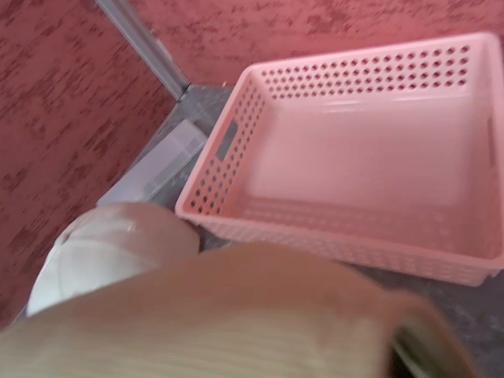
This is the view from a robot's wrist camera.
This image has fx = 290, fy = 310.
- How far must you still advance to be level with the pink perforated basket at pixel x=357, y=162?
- Roughly 11.4 inches.
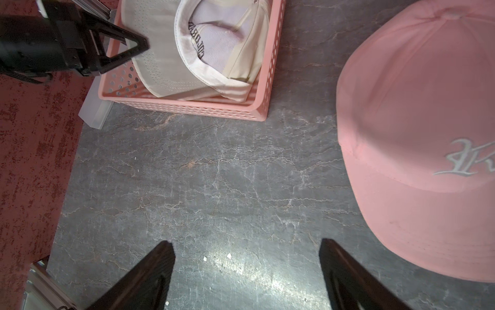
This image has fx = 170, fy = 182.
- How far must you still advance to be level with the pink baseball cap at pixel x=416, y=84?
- Roughly 3.8 inches.
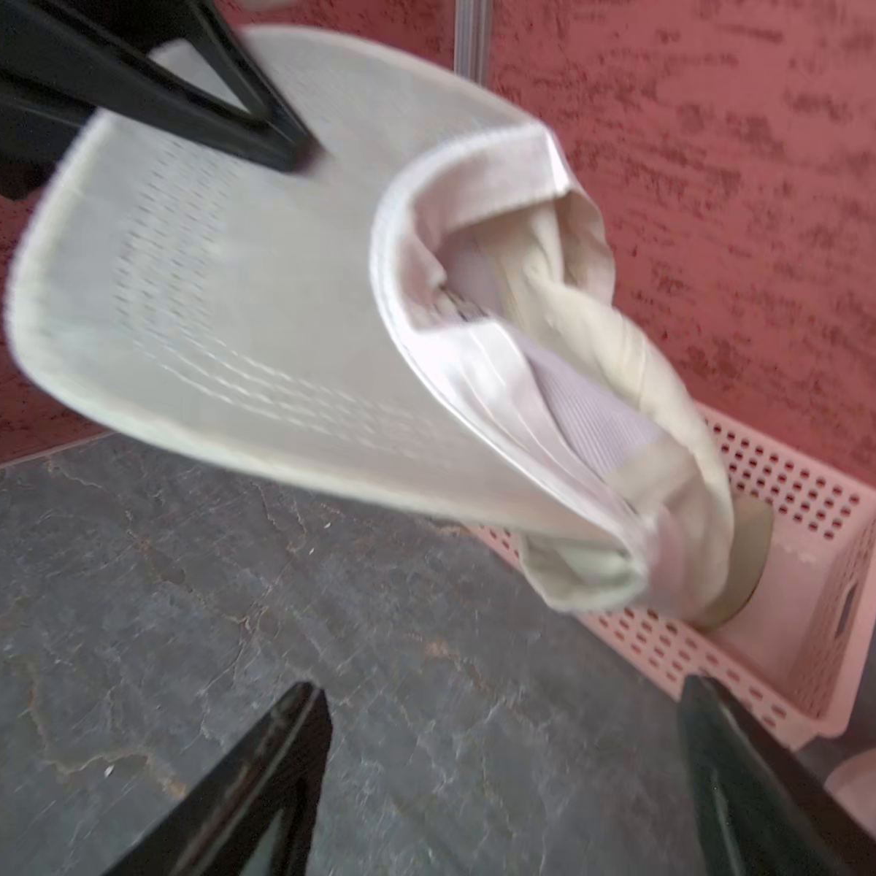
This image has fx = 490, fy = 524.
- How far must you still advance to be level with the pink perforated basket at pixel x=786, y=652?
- Roughly 9.0 inches.
